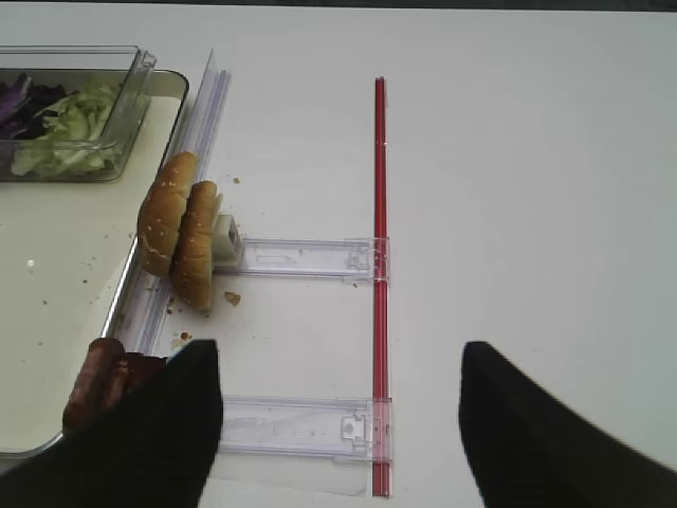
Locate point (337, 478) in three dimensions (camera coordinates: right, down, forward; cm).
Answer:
(-0.2, 14.4, 31.1)

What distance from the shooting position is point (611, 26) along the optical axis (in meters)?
0.60

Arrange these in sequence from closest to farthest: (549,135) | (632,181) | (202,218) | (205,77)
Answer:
(202,218)
(632,181)
(549,135)
(205,77)

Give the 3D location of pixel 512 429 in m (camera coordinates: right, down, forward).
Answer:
(0.029, 0.032, 0.088)

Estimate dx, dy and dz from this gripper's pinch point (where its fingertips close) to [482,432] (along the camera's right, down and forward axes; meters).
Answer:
(0.028, 0.005, -0.017)

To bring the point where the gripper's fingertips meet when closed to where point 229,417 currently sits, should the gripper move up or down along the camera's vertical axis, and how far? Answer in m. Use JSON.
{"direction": "down", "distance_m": 0.082}

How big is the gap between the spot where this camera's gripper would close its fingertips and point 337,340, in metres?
0.25

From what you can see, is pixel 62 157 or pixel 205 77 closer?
pixel 62 157

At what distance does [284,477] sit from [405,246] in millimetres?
192

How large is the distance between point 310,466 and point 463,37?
48.4 centimetres

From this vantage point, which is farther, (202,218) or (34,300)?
(34,300)

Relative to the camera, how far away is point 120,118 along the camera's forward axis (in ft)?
1.47

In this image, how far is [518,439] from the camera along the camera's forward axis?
8.5 centimetres

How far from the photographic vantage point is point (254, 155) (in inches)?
18.78

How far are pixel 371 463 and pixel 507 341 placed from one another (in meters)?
0.13

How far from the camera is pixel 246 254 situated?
41.0 cm

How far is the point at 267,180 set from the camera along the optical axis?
458mm

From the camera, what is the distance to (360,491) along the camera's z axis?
307mm

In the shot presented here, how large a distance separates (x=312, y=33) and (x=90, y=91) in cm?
25.0

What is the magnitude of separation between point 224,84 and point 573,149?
13.79 inches

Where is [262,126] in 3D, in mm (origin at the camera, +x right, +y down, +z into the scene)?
(-76, -108, 501)

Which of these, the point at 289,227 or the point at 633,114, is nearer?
the point at 289,227

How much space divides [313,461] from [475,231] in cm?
21.8

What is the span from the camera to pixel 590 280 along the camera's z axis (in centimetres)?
39.3

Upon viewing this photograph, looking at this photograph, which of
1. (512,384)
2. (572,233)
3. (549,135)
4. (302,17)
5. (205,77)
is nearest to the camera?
(512,384)

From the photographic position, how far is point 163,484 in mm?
86

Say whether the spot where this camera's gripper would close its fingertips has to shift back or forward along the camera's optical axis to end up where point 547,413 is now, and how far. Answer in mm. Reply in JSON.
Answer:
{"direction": "back", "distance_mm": 34}
